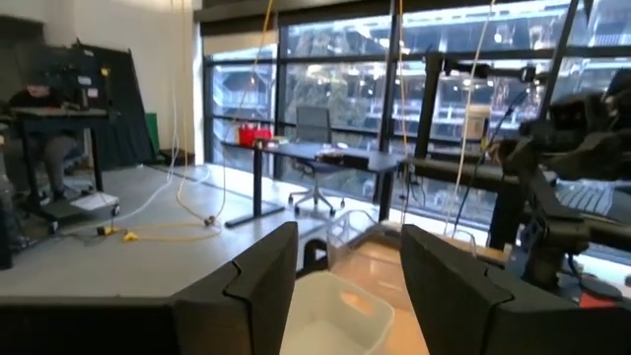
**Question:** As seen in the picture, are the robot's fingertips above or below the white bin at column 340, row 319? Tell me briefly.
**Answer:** The robot's fingertips appear above the white bin at column 340, row 319 in the picture.

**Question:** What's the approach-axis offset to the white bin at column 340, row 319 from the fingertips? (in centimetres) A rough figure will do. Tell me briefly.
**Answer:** 28cm along the approach axis.

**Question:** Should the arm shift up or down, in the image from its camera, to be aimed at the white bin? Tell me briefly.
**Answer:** Go down to aim at the white bin.

